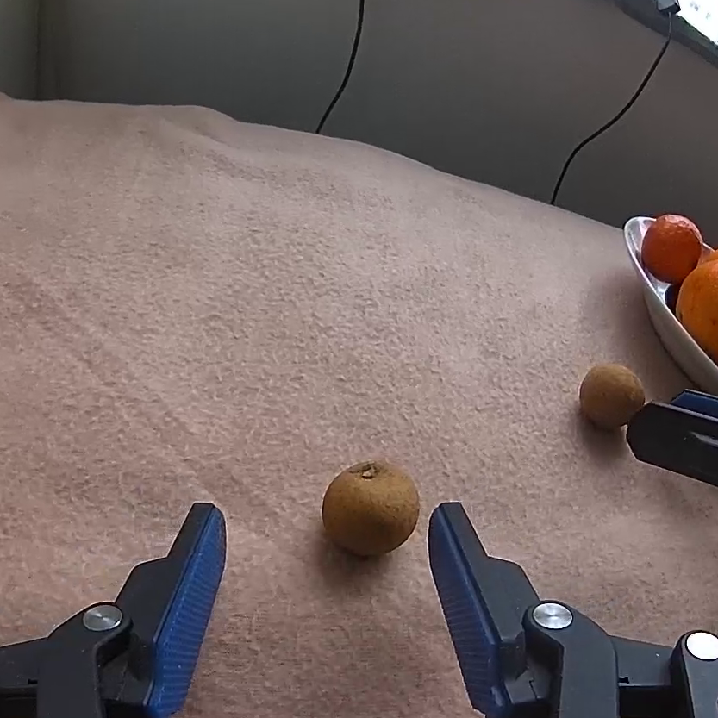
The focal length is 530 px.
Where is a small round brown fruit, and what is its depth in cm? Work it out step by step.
Position in the image: (369, 500)
Opposite edges: (349, 551), (392, 464)
Span in pixels = sqrt((392 - 349)^2 + (551 - 464)^2) = 97 px
Actual span ≈ 2.5 cm
Depth = focal length * actual span / span in pixels = 530 * 2.5 / 97 = 13.7 cm
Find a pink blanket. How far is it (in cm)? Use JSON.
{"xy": [47, 325], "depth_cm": 15.8}
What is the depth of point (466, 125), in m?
0.422
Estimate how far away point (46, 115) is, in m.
0.248
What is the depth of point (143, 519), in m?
0.126
